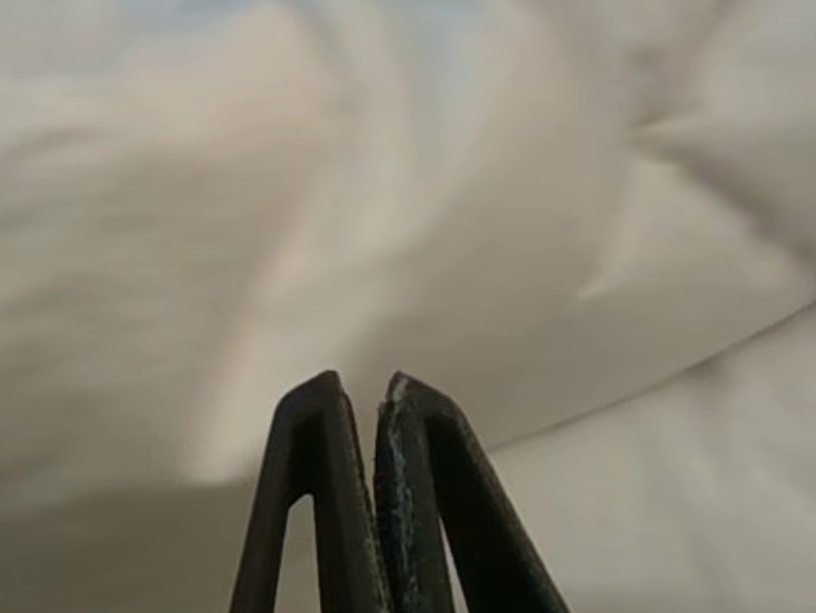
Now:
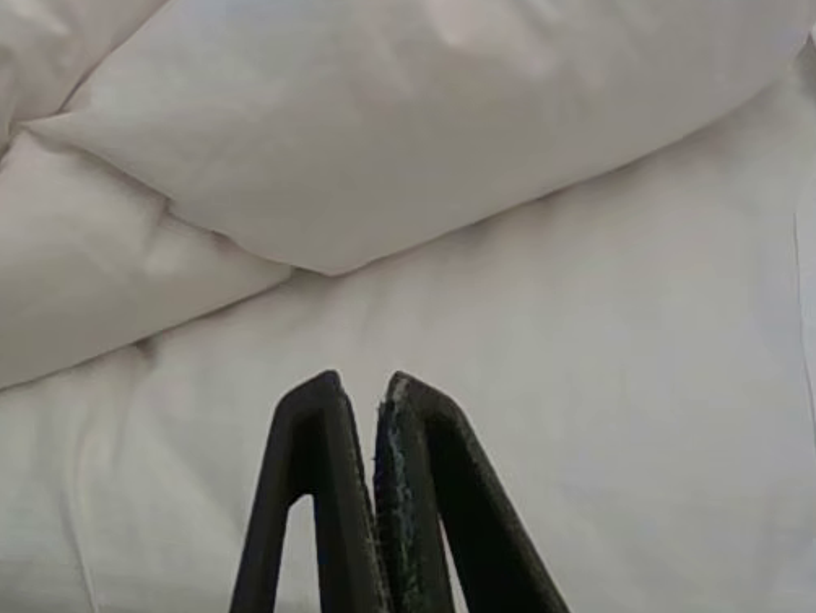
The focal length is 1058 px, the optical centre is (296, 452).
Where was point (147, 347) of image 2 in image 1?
[713, 365]
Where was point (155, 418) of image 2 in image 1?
[758, 444]
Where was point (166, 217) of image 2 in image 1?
[762, 227]
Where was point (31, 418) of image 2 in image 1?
[628, 442]
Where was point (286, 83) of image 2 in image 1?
out of view
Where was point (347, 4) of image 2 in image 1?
out of view
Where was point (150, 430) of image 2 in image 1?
[756, 454]
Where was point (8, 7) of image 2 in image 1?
[645, 7]
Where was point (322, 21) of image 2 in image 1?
out of view
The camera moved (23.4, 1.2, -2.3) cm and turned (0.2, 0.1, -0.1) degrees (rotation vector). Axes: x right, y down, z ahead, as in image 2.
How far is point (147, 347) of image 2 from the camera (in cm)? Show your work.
In image 1: (713, 365)
Lens distortion: small
With the camera's turn undone = (713, 365) rotated by (-0.2, -0.1, 0.1) degrees = (711, 370)
Disparity in x = 711 - 147 = 564 px
Pixels from centre = 711 - 296 = 415 px
Depth = (focal length * move right - pixels from centre * move ahead) / disparity = (1058 * 23.4 - 415 * (-2.3)) / 564 = (24757.2 - (-954.5)) / 564 = 25711.7 / 564 = 45.6 cm
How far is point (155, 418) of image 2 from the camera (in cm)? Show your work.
In image 1: (758, 444)
Lens distortion: small
With the camera's turn undone = (758, 444) rotated by (-0.2, -0.1, 0.1) degrees = (756, 449)
Disparity in x = 756 - 155 = 601 px
Pixels from centre = 756 - 296 = 460 px
Depth = (focal length * move right - pixels from centre * move ahead) / disparity = (1058 * 23.4 - 460 * (-2.3)) / 601 = (24757.2 - (-1058)) / 601 = 25815.2 / 601 = 43.0 cm
